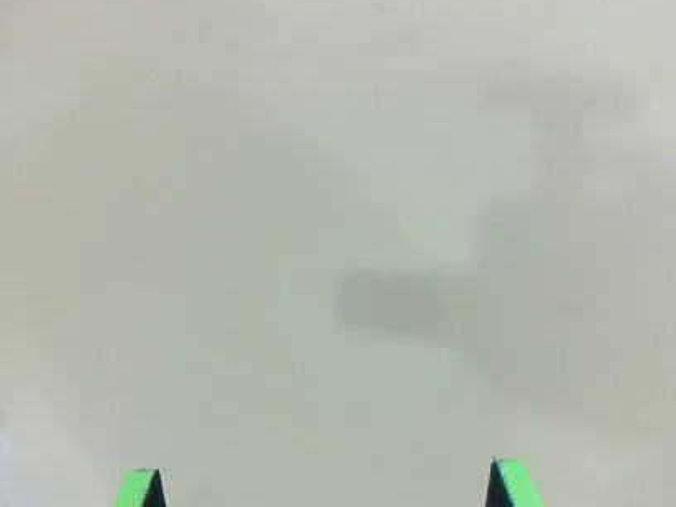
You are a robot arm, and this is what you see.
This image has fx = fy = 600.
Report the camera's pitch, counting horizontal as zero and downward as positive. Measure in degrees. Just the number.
77
